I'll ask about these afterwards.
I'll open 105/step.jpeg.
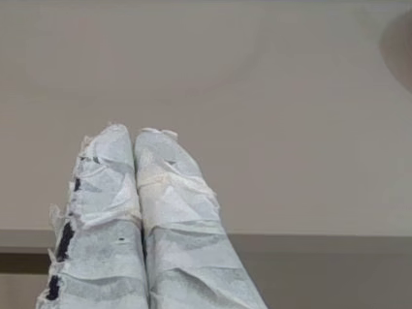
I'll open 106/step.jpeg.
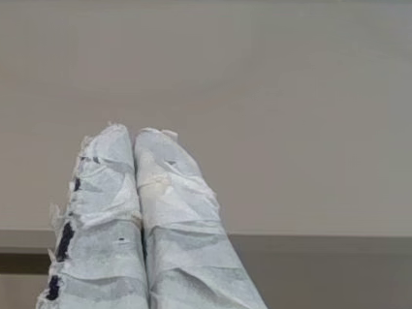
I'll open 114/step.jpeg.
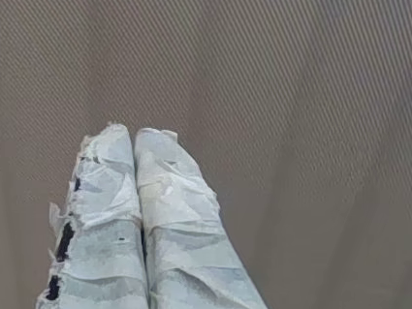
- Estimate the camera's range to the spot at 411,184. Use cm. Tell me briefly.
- Estimated at 32.0 centimetres.
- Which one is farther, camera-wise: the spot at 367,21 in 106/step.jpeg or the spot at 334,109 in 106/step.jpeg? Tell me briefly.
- The spot at 367,21 in 106/step.jpeg.
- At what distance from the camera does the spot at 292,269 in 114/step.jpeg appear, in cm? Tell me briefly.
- Around 34.8 centimetres.
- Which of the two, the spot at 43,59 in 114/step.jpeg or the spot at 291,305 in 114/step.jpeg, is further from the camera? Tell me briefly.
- Probably the spot at 291,305 in 114/step.jpeg.
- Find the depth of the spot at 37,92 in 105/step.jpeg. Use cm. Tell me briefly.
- I'd estimate 38.9 centimetres.
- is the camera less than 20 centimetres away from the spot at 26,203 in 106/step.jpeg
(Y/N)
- N
